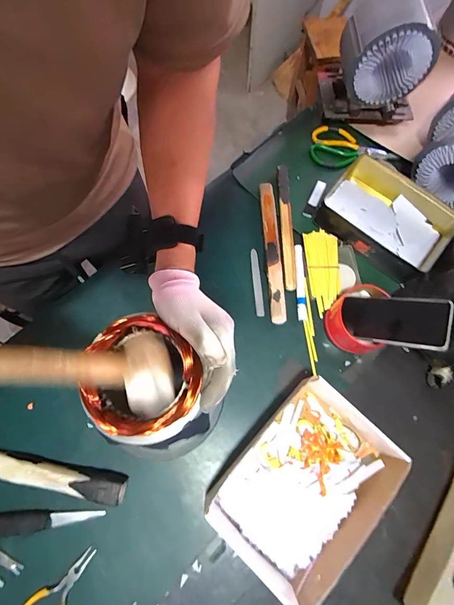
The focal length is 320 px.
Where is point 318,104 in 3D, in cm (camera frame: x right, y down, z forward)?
(20.4, -44.0, 71.1)

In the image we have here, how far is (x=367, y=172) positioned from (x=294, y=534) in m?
0.639

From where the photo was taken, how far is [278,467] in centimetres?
48.5

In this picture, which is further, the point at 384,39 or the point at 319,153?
the point at 319,153

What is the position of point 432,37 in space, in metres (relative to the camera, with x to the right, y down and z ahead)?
(0.361, -0.465, 0.559)

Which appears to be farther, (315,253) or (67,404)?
(315,253)

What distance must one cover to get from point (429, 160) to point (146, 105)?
1.701ft

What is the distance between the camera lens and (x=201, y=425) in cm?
49.8

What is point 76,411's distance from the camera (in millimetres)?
520

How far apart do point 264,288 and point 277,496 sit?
334mm

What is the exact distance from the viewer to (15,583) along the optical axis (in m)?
0.443

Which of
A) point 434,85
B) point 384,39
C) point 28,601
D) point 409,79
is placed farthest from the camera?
point 434,85

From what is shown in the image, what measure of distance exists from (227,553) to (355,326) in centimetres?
40.6

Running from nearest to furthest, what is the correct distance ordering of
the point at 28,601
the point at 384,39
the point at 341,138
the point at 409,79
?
the point at 28,601, the point at 384,39, the point at 409,79, the point at 341,138

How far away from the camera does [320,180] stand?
64.9cm

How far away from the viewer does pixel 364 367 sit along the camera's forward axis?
56.2 cm

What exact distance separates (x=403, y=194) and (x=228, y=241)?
346 millimetres

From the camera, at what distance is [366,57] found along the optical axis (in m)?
0.580

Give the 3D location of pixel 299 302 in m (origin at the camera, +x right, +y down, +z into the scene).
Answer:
(0.131, 0.001, 0.577)

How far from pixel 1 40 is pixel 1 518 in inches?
22.61

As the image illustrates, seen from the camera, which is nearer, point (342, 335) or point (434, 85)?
point (342, 335)

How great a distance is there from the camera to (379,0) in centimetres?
57.3

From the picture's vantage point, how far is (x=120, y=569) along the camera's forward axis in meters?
0.453
